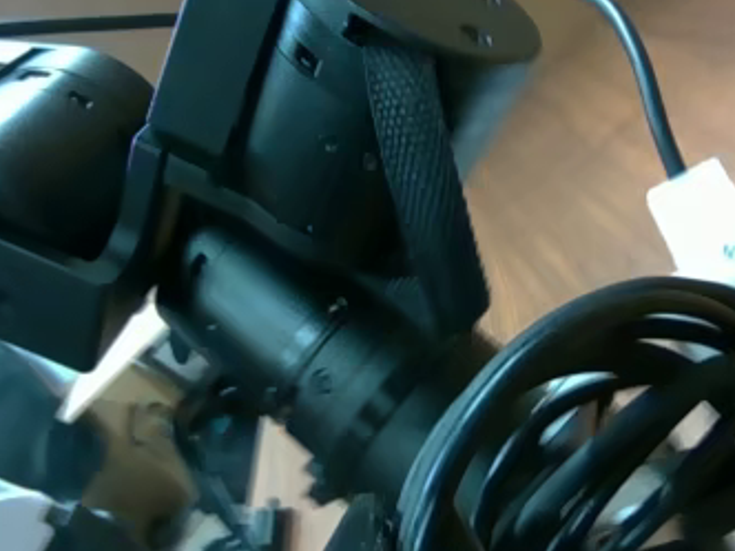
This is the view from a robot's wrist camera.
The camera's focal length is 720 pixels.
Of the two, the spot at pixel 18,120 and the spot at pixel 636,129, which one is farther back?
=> spot at pixel 636,129
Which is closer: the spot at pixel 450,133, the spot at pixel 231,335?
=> spot at pixel 450,133
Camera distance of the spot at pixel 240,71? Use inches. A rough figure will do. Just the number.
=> 6
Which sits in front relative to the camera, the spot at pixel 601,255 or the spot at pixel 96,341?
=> spot at pixel 96,341
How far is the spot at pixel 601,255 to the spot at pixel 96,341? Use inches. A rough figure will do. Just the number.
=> 15
